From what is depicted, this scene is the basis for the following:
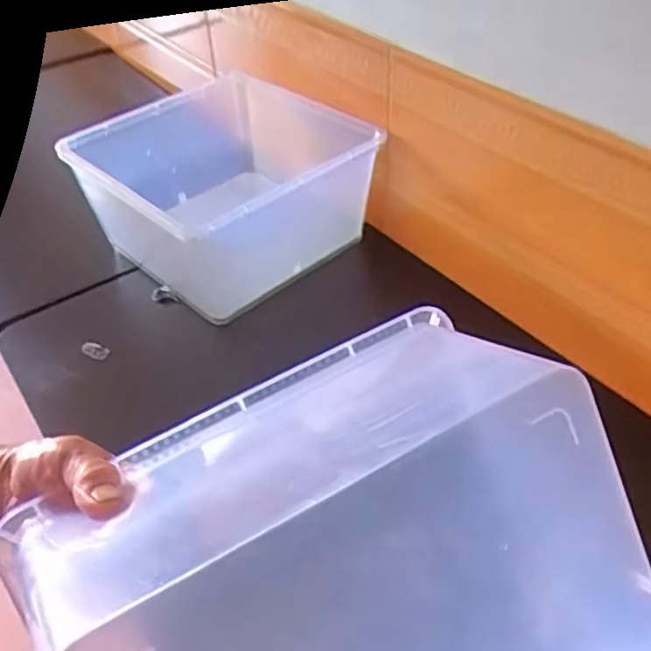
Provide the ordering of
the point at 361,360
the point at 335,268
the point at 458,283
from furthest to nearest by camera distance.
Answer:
the point at 335,268 → the point at 458,283 → the point at 361,360

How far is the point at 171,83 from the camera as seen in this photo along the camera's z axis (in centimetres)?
112.0

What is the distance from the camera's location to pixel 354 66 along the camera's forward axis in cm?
70.6

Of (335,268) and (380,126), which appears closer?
(380,126)

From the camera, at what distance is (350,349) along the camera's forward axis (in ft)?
1.340

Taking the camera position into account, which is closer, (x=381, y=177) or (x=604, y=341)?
(x=604, y=341)

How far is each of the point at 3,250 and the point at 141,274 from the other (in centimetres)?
16.6

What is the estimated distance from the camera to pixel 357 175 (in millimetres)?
740

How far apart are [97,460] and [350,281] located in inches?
22.50

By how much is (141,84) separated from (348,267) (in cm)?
65.3

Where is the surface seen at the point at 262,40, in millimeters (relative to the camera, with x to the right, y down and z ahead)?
(-82, -375, 857)

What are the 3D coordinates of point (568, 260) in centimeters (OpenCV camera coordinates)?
(22.9, -6.1, 61.4)

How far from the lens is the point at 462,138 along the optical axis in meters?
0.628

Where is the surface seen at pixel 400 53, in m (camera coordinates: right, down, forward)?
(0.072, -0.261, 0.626)

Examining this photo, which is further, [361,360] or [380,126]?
[380,126]

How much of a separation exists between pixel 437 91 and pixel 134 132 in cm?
41.7

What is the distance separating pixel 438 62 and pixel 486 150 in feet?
0.303

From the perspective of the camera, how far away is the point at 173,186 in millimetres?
870

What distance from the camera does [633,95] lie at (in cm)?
45.1

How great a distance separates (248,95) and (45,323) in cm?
38.4

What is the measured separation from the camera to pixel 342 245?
800mm

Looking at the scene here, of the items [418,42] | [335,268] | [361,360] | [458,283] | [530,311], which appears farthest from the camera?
[335,268]

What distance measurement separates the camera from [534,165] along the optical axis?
0.588m
